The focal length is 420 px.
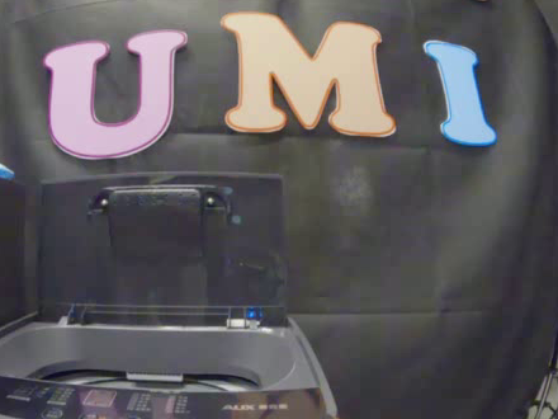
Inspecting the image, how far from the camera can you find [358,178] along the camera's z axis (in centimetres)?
81.6

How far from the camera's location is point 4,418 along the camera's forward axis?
0.232 meters

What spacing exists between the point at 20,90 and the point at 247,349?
0.789 meters

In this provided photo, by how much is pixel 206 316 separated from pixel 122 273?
6.07 inches

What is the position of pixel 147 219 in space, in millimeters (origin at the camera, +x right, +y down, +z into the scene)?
(-203, 14, 624)

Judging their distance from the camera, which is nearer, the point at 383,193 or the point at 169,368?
the point at 169,368

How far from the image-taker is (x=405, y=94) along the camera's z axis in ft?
2.829

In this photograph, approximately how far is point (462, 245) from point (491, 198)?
148 millimetres

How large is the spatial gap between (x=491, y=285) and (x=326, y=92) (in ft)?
1.943

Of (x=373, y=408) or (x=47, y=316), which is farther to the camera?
(x=373, y=408)

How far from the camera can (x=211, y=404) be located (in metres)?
0.298

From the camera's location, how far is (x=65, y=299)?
23.46 inches

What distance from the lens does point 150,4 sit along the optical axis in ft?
2.642

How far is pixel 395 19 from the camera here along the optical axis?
898 mm

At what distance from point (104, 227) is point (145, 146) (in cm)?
22.4

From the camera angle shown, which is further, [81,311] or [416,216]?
[416,216]

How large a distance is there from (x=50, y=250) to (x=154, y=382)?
0.301 metres

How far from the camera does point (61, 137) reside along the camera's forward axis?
750mm

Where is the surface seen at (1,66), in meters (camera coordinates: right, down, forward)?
(-0.645, -0.428, 0.791)

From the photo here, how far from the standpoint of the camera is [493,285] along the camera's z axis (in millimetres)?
838

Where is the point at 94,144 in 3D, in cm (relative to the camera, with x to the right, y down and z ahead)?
(-35.5, -15.7, 75.2)
